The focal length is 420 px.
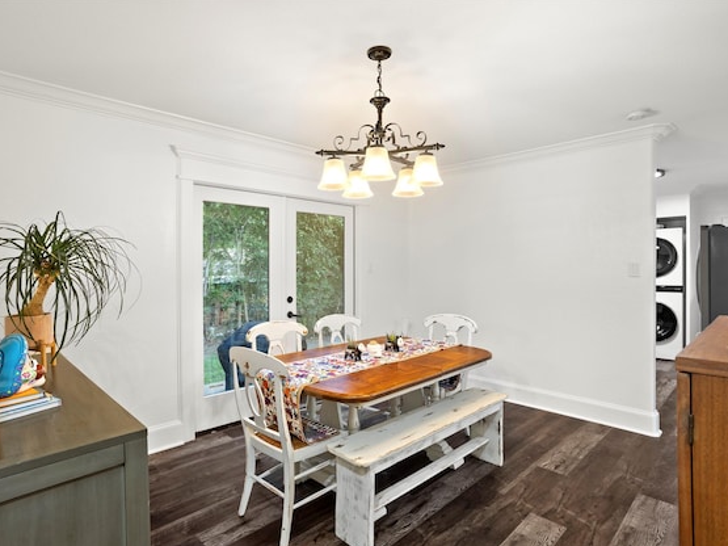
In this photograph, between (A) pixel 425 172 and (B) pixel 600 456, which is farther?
(B) pixel 600 456

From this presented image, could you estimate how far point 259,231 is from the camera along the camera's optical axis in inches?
136

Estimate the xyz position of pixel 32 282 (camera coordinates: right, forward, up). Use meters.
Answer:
(-1.29, 1.57, -0.04)

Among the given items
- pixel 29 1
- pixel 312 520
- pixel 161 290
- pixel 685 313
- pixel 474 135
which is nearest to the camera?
pixel 29 1

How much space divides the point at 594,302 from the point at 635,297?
0.96 ft

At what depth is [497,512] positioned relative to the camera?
2.18 meters

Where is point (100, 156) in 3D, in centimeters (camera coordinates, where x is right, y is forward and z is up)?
(-167, 258, 74)

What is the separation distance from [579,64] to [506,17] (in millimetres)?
673

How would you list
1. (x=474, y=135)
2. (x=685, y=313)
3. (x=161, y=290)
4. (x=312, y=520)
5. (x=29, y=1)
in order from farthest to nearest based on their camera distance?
(x=685, y=313) → (x=474, y=135) → (x=161, y=290) → (x=312, y=520) → (x=29, y=1)

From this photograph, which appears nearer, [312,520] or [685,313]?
[312,520]

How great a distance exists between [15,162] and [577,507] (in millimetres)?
3619

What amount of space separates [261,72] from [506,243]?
2760 mm

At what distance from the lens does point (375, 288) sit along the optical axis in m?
4.42

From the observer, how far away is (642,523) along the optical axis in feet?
6.96

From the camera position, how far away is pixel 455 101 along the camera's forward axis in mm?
2638

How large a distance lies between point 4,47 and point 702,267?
4669 mm

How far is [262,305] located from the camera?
350cm

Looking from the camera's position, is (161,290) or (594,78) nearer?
(594,78)

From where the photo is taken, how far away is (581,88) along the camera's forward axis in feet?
8.14

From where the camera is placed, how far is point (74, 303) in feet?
8.22

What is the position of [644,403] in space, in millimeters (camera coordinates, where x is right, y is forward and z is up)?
(2166, 3295, -1011)

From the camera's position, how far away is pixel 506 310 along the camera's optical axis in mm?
4056

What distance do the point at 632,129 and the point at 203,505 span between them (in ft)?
12.6
